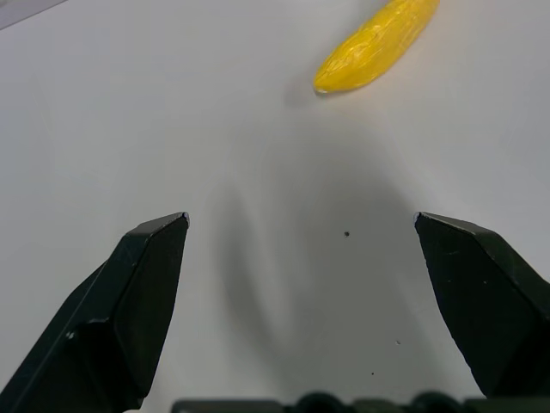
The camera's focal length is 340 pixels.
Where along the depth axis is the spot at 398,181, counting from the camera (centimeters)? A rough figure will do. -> Somewhere near 17 centimeters.
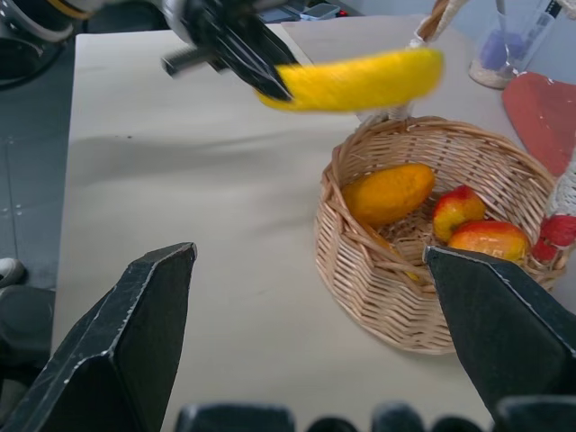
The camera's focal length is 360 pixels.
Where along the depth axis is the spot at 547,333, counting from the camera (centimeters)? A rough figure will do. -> Somewhere near 6 centimeters.
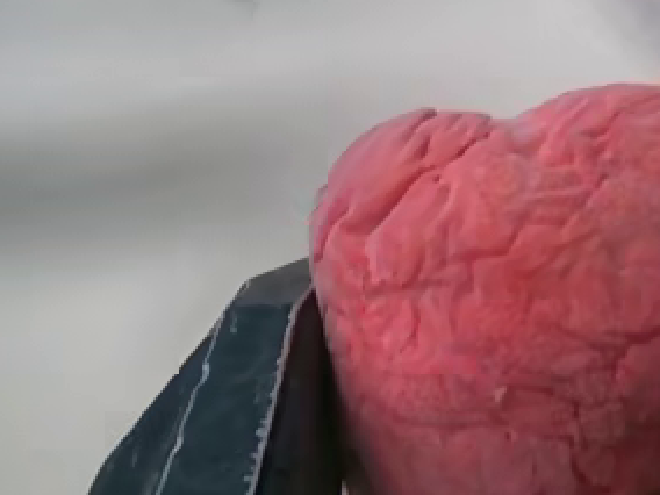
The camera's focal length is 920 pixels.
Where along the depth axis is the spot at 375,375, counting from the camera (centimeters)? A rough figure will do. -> Somewhere near 8 centimeters.
